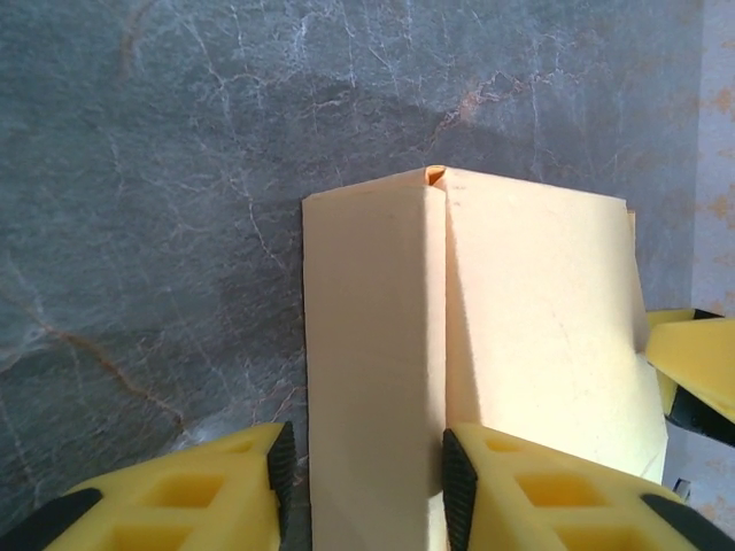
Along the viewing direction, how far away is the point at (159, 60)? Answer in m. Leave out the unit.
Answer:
0.090
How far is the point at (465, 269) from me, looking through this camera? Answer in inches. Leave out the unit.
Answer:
3.8
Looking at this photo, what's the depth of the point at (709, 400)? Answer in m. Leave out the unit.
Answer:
0.154
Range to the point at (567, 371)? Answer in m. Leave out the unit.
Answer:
0.131
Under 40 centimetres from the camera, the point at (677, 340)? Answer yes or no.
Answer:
yes
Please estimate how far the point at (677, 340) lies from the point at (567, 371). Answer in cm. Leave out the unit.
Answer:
6.3
